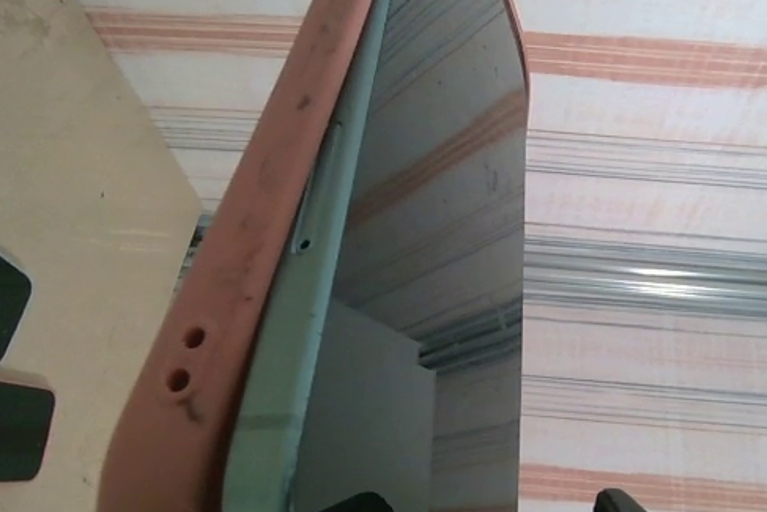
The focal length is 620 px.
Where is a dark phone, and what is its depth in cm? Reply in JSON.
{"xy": [8, 415], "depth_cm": 43.7}
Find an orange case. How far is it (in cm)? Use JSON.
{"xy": [163, 474], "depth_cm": 6.5}
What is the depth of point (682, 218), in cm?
66.8
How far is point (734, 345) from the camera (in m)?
0.726
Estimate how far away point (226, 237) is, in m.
0.074
